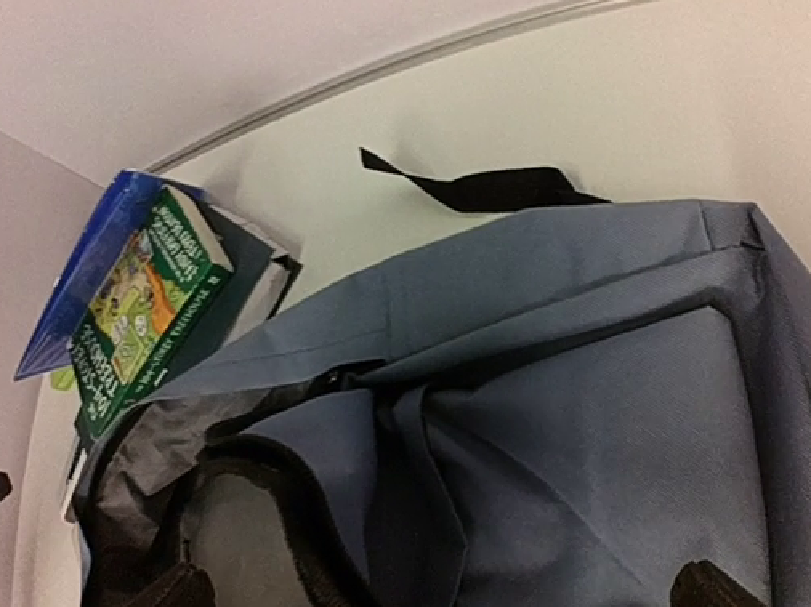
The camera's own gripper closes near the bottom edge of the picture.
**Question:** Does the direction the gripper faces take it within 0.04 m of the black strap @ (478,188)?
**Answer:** Yes.

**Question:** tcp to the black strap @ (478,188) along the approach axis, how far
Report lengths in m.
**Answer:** 0.278 m.

